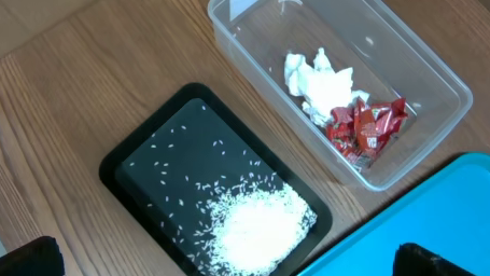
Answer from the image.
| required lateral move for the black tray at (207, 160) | left |
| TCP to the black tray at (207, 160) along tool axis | 35.6 centimetres |
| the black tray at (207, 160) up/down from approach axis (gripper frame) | 18.0 centimetres down |
